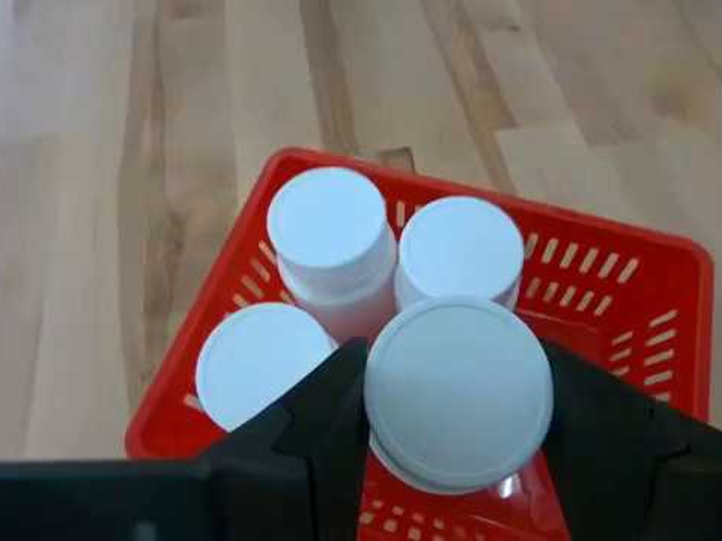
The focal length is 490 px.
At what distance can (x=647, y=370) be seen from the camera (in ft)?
0.50

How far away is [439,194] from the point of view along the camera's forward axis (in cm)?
16.6

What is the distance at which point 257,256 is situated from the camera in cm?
17.0

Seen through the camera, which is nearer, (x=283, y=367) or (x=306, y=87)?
(x=283, y=367)

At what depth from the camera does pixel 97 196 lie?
0.827ft

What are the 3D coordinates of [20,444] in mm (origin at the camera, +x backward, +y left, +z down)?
(-201, 132, 68)

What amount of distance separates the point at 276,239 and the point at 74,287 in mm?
135

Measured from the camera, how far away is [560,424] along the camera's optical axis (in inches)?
3.31

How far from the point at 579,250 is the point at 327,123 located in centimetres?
15.1

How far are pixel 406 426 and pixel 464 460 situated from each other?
0.01 meters

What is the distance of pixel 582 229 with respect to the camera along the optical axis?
15.5 cm

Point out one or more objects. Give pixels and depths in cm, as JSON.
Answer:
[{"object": "pill bottle", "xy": [458, 395], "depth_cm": 8.7}, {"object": "red basket", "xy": [629, 286], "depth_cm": 16.4}]

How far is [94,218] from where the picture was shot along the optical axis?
246mm

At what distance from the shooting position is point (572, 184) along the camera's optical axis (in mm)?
227

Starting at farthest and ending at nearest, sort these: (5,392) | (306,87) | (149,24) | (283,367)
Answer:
1. (149,24)
2. (306,87)
3. (5,392)
4. (283,367)

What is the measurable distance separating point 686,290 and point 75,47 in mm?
342

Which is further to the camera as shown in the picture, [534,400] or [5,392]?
[5,392]

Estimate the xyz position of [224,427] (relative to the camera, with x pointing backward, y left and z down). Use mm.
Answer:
(-123, 33, 39)
